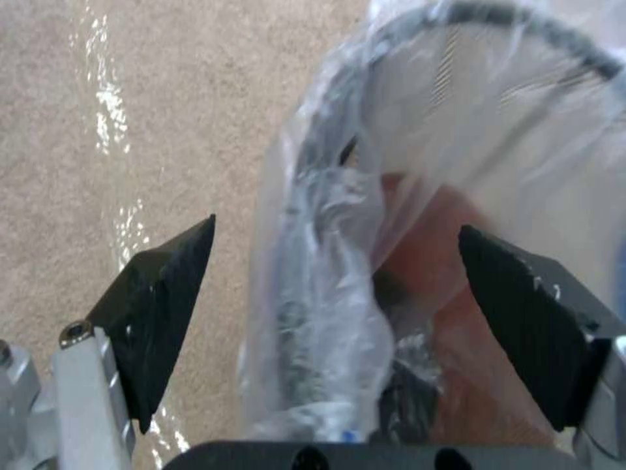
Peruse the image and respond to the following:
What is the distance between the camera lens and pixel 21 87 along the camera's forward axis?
34.7 centimetres

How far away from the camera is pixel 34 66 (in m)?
0.357

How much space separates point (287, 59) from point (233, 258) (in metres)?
0.227

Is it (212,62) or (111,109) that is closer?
(111,109)

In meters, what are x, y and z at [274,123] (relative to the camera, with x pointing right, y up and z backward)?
(-0.051, 0.106, -0.407)

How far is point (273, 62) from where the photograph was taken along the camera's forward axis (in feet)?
1.418

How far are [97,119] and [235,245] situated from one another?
0.191 m

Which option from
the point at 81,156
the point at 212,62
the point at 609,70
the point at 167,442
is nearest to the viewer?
the point at 609,70

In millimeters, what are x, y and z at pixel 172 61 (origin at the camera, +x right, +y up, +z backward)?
(-179, 163, -399)

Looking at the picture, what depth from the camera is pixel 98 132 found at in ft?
1.154

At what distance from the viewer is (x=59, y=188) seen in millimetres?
327

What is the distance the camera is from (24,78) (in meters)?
0.350

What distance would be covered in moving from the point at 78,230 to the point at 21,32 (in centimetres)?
20.4

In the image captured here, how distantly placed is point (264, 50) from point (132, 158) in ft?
0.663

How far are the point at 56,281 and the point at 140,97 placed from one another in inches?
6.96

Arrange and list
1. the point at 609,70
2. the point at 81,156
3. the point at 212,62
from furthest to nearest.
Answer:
the point at 212,62
the point at 81,156
the point at 609,70

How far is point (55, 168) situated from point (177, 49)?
0.176 m

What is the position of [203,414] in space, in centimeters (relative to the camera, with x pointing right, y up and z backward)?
(-10.7, -13.0, -30.3)

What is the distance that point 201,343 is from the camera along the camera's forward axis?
0.319m

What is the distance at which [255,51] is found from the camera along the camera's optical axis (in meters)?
0.431

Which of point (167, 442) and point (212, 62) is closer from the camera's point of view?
point (167, 442)

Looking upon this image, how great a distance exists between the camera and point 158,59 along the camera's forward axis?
1.297 feet

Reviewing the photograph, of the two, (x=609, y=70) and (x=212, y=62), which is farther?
(x=212, y=62)
